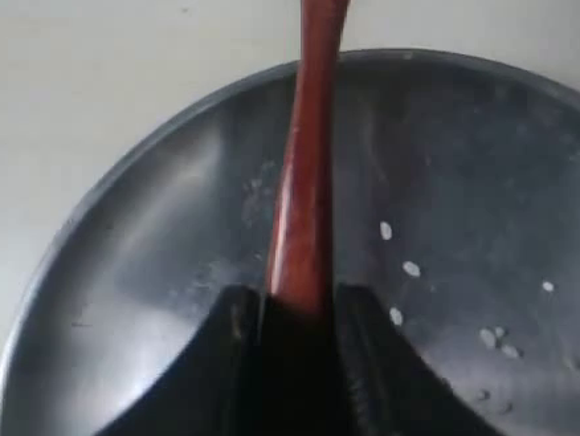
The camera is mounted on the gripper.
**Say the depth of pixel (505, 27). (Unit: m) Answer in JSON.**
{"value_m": 0.21}

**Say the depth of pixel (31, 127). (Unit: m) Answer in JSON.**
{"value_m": 0.24}

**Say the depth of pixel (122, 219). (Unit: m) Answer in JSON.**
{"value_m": 0.20}

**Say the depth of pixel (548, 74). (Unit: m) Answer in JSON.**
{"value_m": 0.20}

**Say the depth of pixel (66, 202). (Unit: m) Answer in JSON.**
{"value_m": 0.22}

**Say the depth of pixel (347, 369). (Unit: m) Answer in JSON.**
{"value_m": 0.09}

